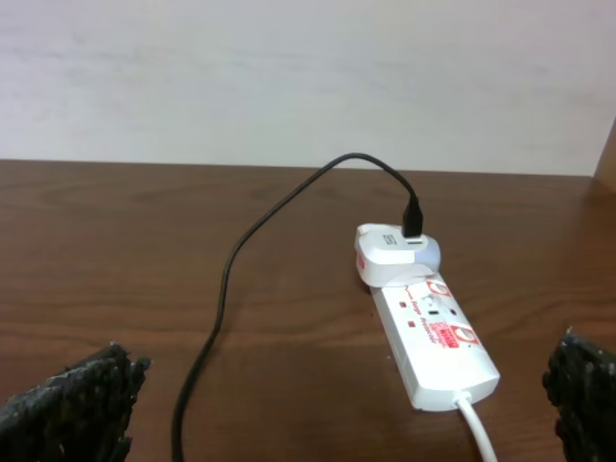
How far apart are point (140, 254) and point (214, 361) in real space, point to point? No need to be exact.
approx. 16 centimetres

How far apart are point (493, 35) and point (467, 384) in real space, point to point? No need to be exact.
approx. 47 centimetres

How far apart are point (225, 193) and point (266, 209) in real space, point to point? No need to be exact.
approx. 7 centimetres

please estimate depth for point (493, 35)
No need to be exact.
approx. 54 centimetres

